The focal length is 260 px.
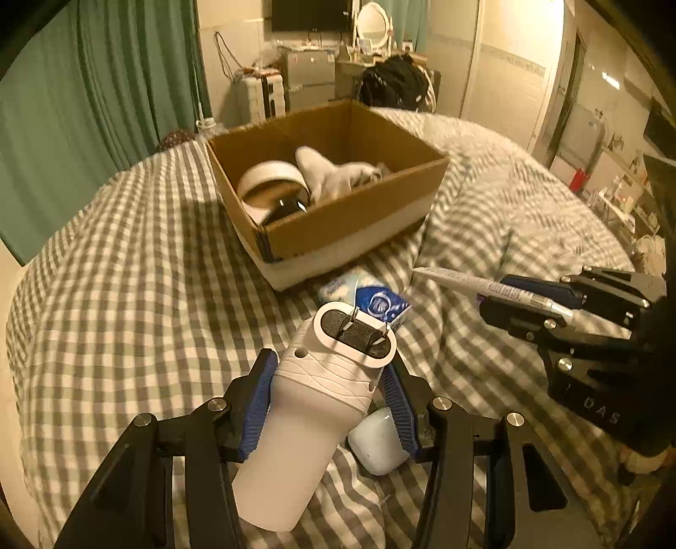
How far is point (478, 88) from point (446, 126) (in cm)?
207.7

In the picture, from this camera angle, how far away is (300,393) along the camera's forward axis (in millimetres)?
83

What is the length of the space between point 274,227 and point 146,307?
0.132m

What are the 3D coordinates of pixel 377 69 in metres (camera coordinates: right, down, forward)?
(0.269, -1.201, 1.023)

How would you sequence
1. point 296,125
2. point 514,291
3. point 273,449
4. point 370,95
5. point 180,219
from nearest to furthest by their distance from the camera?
1. point 273,449
2. point 514,291
3. point 180,219
4. point 296,125
5. point 370,95

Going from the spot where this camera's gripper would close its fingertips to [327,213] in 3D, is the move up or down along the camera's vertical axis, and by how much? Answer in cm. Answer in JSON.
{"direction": "up", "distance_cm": 9.1}

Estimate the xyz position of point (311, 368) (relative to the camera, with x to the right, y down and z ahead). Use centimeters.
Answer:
(-0.6, 2.8, 8.8)

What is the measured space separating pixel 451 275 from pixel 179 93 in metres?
2.297

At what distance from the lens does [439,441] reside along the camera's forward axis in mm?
60

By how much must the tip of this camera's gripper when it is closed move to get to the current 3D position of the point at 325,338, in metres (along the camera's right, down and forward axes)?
(0.000, -0.017, -0.039)

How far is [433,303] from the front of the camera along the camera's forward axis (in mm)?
232

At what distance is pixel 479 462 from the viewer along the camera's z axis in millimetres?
122

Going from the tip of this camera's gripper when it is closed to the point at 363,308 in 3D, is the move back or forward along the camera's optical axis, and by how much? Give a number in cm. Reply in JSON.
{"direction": "forward", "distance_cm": 9.1}

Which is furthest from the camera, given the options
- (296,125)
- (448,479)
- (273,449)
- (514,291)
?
(296,125)

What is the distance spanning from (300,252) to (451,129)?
61.1 centimetres

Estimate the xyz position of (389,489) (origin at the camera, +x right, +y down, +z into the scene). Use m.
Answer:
(0.046, 0.148, 0.146)

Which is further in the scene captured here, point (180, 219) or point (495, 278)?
point (180, 219)

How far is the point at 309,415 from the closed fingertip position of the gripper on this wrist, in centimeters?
4.9

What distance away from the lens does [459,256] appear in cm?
23.8

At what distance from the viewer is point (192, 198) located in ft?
0.953

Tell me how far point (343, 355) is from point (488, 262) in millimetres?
213

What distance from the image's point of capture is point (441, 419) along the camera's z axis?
0.067 meters

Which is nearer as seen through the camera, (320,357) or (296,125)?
(320,357)

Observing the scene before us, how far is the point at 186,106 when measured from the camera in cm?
146.3

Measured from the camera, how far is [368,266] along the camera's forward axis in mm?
284

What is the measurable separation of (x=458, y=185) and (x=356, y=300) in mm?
259

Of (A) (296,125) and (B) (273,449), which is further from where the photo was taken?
(A) (296,125)
